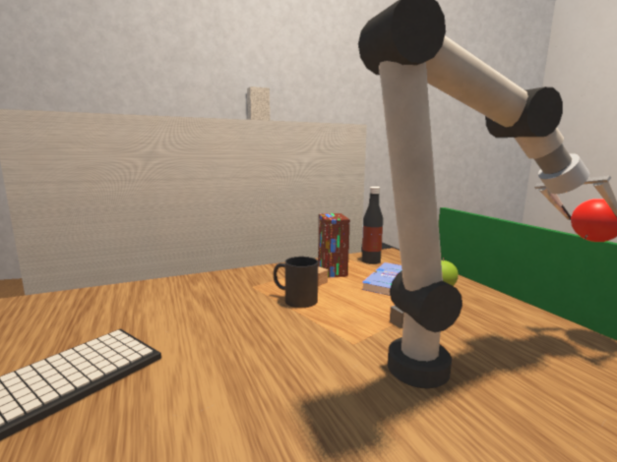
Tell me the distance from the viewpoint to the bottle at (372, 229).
The camera is 1039mm from the bottle at (372, 229).

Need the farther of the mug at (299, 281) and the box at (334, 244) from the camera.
That's the box.

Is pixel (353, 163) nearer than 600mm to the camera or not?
no

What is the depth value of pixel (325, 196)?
Its depth is about 1340mm.

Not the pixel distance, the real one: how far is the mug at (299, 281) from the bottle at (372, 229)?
Close to 370mm.

